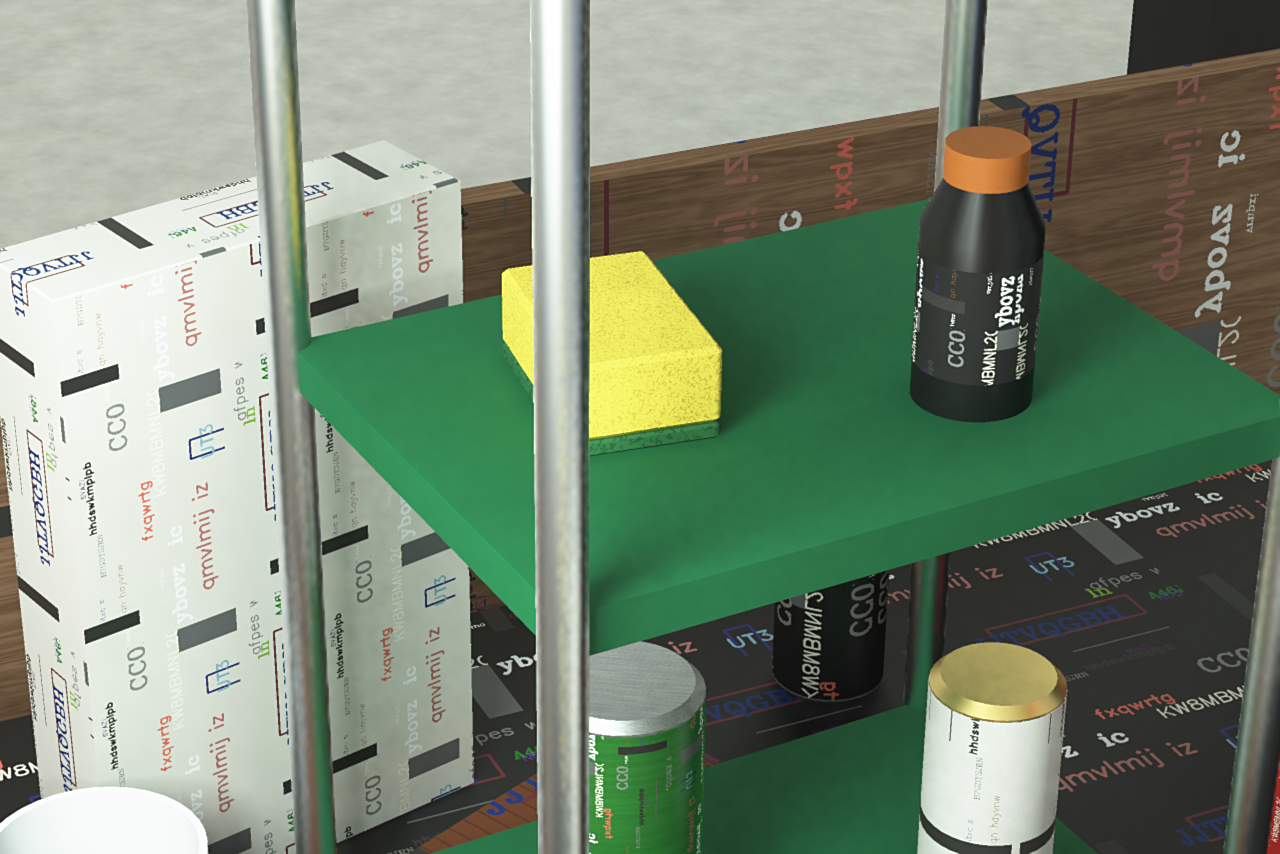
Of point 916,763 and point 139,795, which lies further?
point 916,763

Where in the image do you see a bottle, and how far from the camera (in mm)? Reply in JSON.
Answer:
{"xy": [978, 281], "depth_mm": 1019}

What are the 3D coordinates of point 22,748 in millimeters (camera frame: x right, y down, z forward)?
(-283, 148, 1337)

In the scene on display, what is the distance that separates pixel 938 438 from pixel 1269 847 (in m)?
0.32

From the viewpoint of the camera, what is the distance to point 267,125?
104.7cm

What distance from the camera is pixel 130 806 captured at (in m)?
1.16

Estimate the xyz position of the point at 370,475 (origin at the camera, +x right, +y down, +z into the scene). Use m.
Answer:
(-0.111, 0.020, 1.205)

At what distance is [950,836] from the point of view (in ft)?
3.71

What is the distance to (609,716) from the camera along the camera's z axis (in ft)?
3.65

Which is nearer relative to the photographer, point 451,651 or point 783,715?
point 451,651

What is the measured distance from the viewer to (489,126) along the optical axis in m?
4.12

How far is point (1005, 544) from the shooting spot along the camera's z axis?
150.9cm

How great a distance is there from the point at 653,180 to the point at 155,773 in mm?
528

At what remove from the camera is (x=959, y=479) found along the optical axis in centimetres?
100.7

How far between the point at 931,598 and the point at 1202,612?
0.673 feet

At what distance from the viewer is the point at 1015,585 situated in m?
1.47

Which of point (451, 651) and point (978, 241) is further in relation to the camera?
point (451, 651)

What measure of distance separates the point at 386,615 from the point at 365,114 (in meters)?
2.98
